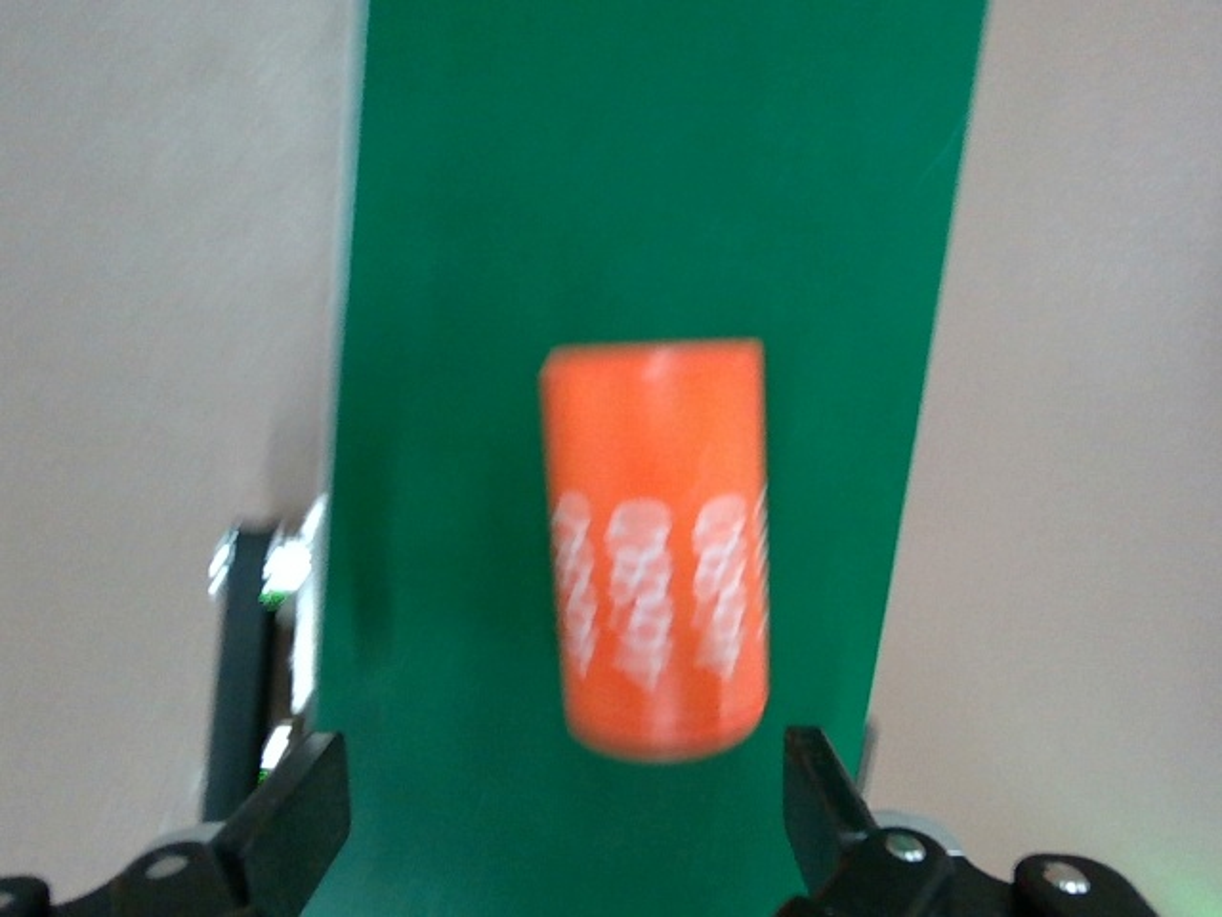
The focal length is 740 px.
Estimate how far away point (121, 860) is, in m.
0.229
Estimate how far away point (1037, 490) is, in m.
0.305
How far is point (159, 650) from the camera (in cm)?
22.3
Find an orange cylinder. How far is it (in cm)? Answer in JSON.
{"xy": [652, 425], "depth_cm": 15.5}
